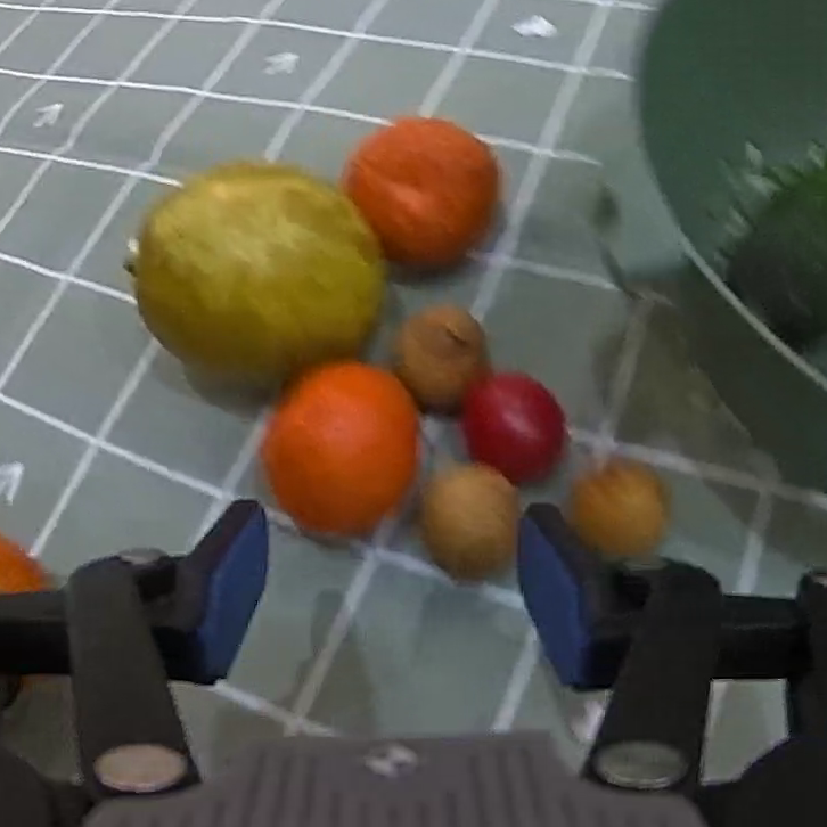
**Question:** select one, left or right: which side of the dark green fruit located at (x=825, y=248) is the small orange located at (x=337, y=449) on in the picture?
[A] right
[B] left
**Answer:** B

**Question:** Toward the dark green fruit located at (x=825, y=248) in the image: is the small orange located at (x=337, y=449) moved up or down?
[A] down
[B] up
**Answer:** B

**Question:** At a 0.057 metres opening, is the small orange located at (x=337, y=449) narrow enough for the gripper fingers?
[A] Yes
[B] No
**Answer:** A

